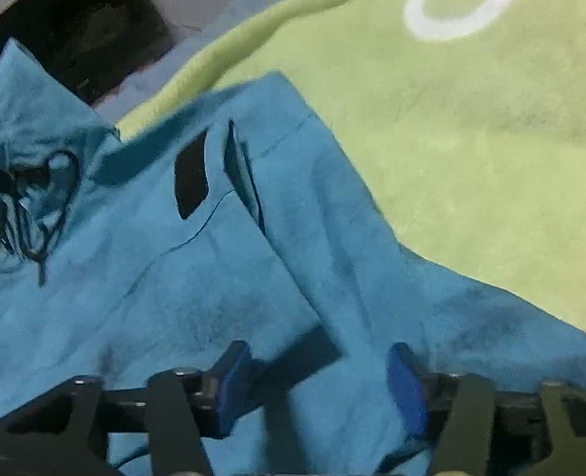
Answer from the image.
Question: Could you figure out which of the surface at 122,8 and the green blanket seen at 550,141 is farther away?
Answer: the surface at 122,8

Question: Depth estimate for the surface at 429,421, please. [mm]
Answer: around 95 millimeters

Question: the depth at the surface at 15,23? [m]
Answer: around 1.350 meters

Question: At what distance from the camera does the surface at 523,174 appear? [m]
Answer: around 0.207 meters

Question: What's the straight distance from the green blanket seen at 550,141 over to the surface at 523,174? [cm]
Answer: around 2.9 centimeters

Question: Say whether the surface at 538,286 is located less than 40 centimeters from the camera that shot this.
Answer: yep

